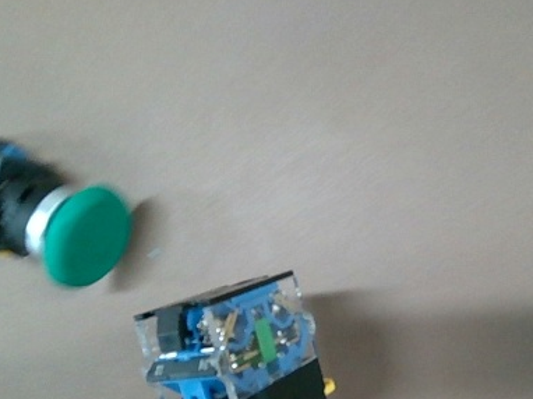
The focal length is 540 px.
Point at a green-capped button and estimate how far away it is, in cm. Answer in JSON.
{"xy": [89, 229], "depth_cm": 18.7}
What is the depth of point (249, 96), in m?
0.20
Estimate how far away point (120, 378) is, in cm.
21.4
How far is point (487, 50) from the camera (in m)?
0.19
